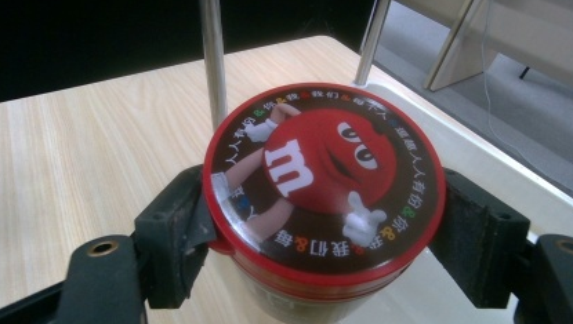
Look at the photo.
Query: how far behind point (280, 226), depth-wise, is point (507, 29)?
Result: approximately 1250mm
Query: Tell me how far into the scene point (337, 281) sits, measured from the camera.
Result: approximately 65mm
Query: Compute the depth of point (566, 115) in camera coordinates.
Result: approximately 1658mm
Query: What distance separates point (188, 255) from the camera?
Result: approximately 73mm
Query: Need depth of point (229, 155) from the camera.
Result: approximately 83mm
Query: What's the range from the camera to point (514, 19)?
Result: approximately 1288mm
